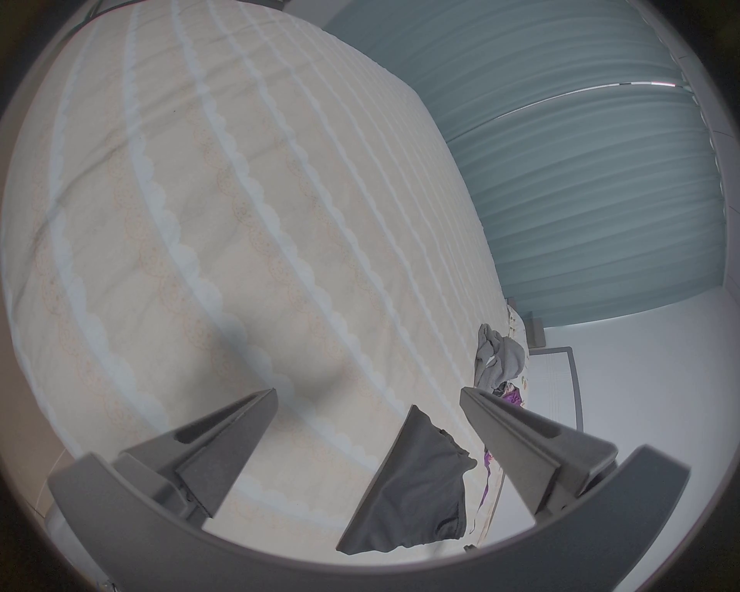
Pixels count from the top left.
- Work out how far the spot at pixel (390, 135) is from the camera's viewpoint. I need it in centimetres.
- ~36.1 centimeters
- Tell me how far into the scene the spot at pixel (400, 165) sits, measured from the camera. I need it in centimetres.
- ~35.8 centimeters
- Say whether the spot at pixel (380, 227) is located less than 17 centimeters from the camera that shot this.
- no
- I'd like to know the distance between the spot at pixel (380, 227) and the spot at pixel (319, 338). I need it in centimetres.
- ~17.3 centimeters
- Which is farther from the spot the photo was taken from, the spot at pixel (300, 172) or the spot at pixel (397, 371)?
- the spot at pixel (397, 371)
